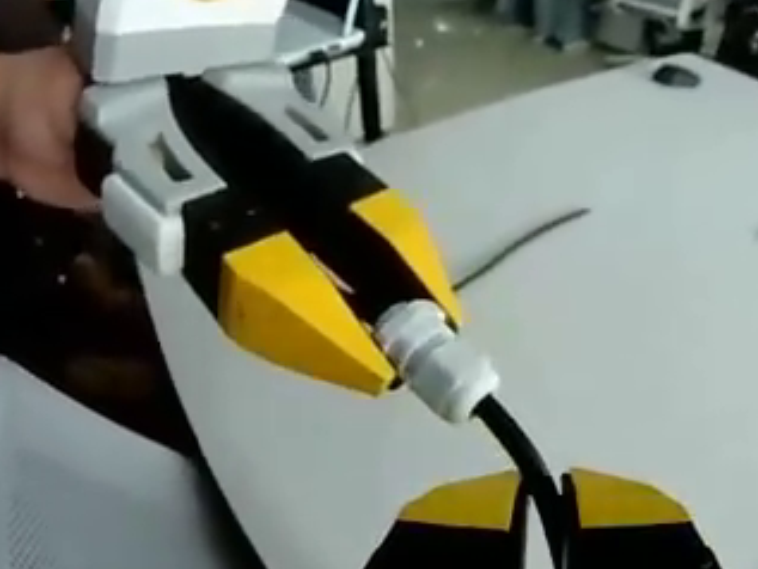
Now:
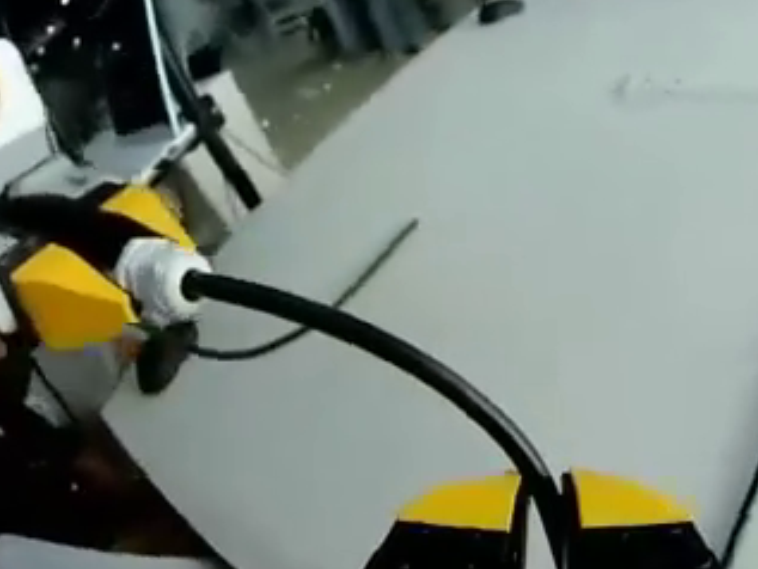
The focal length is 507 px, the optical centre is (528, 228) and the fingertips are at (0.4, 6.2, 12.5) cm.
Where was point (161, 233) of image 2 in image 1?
[432, 292]
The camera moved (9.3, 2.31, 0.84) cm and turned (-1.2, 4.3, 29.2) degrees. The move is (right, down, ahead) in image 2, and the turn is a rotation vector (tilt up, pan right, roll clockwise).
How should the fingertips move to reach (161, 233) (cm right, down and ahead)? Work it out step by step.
Same point in image 1: (432, 292)
Lens distortion: too large to triangulate
Depth by eye ≈ 13.2 cm
Right of the camera ≈ -11.8 cm
Down from the camera ≈ 0.2 cm
From the fingertips = (right, down, depth) - fingertips = (-11.8, 0.2, 13.2) - (0.4, 6.2, 12.5) = (-12.2, -6.0, 0.7) cm
Between the fingers? no
